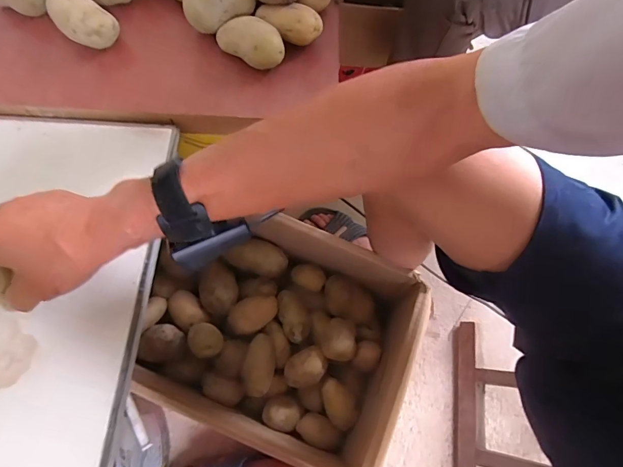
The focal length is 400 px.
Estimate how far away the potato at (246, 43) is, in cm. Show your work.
Edge pixels: (222, 25), (283, 59)
Physical size ~ 8.4 cm
Size in pixels = sqrt((283 - 222)**2 + (59 - 25)**2) = 70 px
Distance = focal length * physical size / size in pixels = 400 * 8.4 / 70 = 48.0 cm
